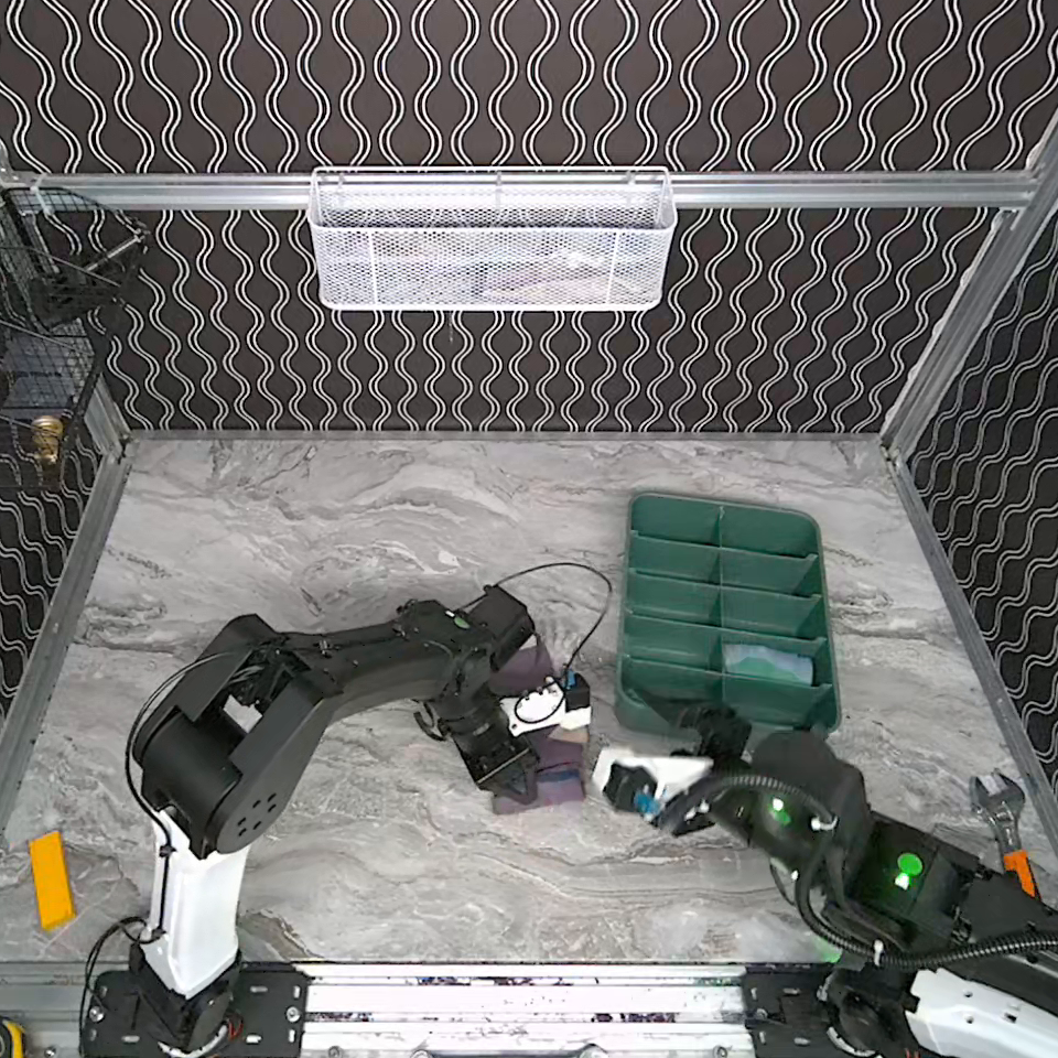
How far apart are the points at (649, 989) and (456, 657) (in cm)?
39.1
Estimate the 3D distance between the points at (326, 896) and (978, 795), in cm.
70.0
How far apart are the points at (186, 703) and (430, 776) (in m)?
0.435
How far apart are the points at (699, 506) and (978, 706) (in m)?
0.391
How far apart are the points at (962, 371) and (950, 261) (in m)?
0.160
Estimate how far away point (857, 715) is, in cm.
95.4
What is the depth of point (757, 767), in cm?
57.9
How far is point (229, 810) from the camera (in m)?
0.497
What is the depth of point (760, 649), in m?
0.941
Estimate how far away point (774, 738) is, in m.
0.593
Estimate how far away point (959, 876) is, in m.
0.560
